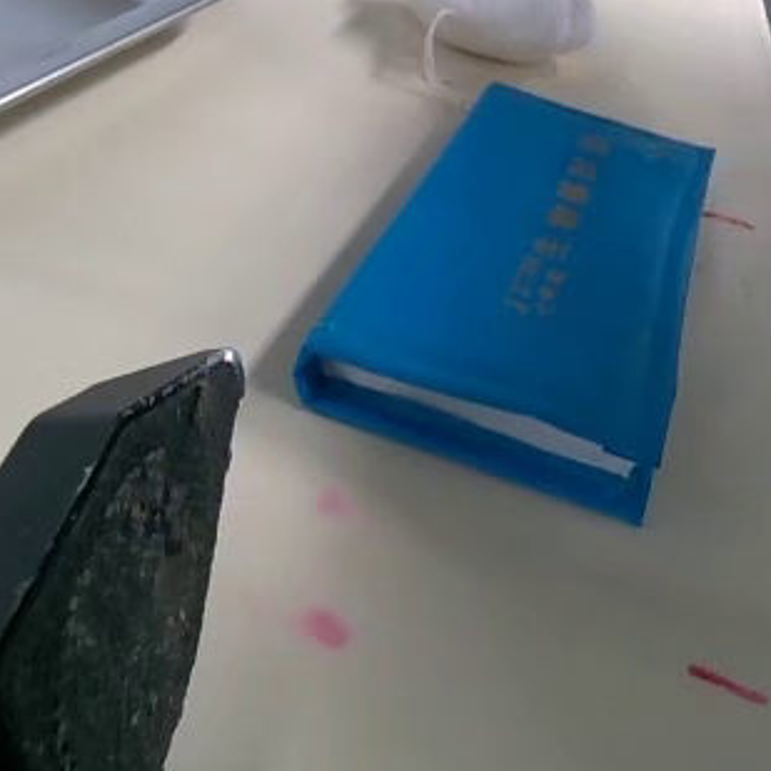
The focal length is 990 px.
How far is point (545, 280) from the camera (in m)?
0.258
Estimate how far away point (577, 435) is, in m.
0.212
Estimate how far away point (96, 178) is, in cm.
28.1
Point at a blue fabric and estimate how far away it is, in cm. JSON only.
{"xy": [522, 288], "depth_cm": 25.3}
